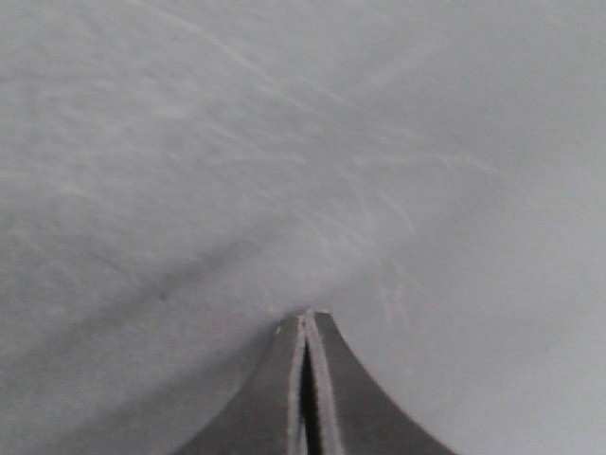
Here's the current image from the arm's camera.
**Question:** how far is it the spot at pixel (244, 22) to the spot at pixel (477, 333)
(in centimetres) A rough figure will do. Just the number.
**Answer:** 11

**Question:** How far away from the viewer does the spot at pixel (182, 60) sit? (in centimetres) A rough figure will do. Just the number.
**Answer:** 12

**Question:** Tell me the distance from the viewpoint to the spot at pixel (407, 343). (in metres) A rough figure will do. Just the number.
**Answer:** 0.14

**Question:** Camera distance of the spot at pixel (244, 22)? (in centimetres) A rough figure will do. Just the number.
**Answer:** 12

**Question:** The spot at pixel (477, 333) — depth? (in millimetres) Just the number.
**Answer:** 147

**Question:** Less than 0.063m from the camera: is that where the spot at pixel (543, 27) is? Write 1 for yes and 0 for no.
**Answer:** 0

